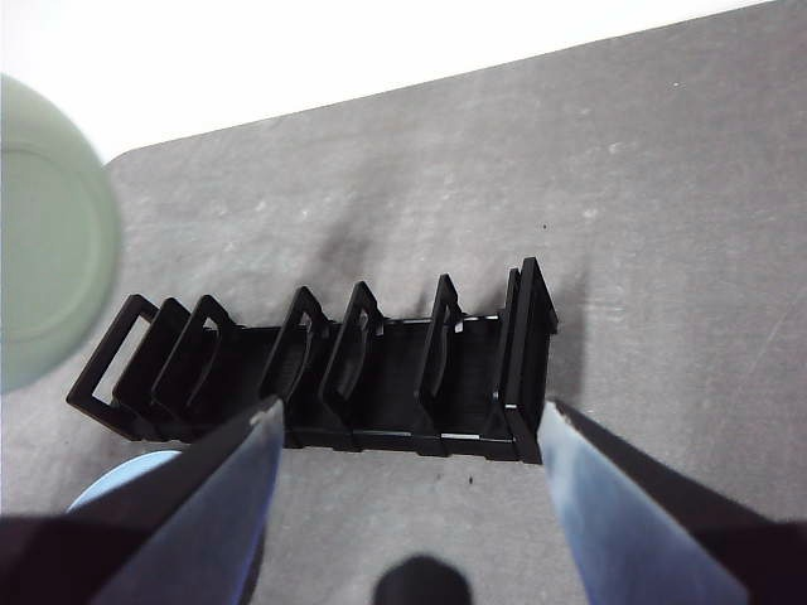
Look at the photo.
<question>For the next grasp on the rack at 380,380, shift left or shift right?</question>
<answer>That's left.</answer>
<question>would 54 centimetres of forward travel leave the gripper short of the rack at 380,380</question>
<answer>No.</answer>
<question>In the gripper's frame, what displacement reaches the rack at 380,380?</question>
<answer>Move 2.6 centimetres left, 15.3 centimetres down and 28.9 centimetres forward.</answer>
